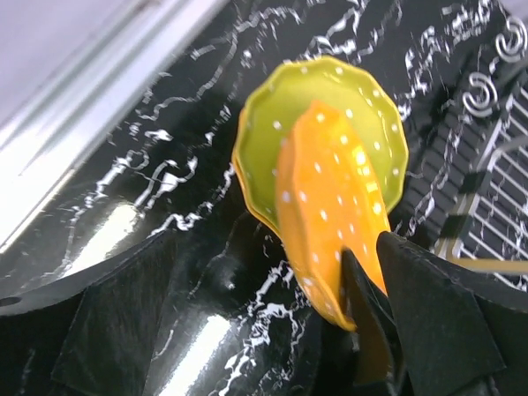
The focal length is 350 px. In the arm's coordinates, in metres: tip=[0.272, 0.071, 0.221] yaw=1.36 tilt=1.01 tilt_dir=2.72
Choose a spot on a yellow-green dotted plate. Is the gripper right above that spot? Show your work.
Yellow-green dotted plate: pixel (327, 79)
Where the gripper would land: (214, 237)
Offset right in the picture ~ 0.105 m
Offset up in the picture ~ 0.167 m
Picture right, in the arm's axes = (cos(yaw), sin(yaw)) = (cos(1.36), sin(1.36)) = (0.209, 0.978)
Picture up, in the arm's axes = (-sin(yaw), cos(yaw)) = (-0.978, 0.209)
Move = offset right * picture right + offset up * picture up = 0.105 * (0.209, 0.978) + 0.167 * (-0.978, 0.209) = (-0.141, 0.138) m
Goal = tip + move = (0.272, 0.071) + (-0.141, 0.138) = (0.131, 0.209) m
Distance to move = sqrt((-0.141)**2 + 0.138**2) = 0.197 m
Lined up (within 0.02 m)? 0.197 >= 0.02, so no
